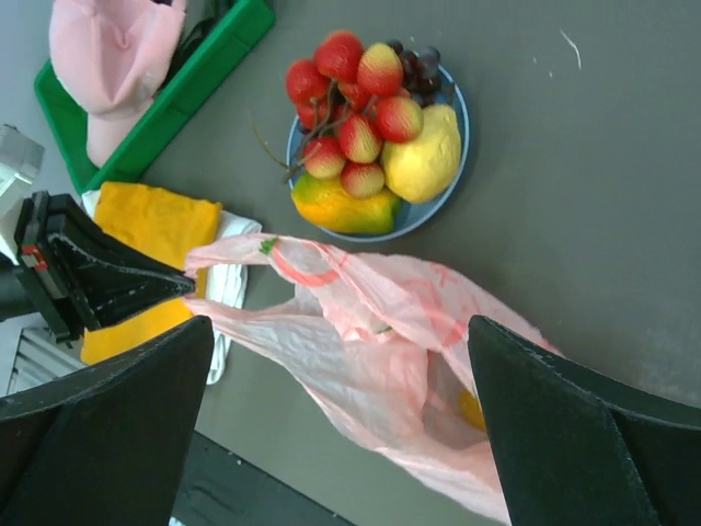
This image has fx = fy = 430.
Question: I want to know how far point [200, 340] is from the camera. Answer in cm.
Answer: The range from the camera to point [200, 340] is 13.5cm.

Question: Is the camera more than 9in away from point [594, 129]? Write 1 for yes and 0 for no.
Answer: 1

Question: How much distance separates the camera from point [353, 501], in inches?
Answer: The distance from the camera to point [353, 501] is 17.5in.

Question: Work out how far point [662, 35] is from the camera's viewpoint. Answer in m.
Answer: Point [662, 35] has a depth from the camera of 0.354m.

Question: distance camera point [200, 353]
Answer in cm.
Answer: Point [200, 353] lies at roughly 13.5cm from the camera.

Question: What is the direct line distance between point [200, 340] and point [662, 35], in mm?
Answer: As the crow flies, point [200, 340] to point [662, 35] is 434mm.

